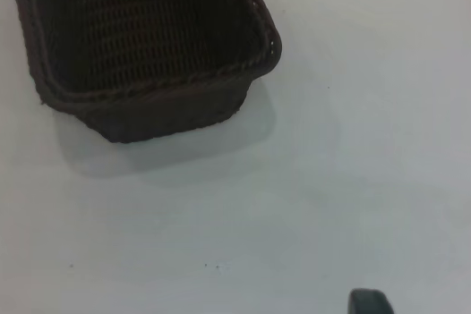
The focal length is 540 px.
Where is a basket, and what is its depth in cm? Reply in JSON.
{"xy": [154, 108], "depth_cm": 43.5}
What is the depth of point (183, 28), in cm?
55.9
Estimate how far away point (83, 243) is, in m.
0.452
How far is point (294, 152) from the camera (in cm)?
51.9
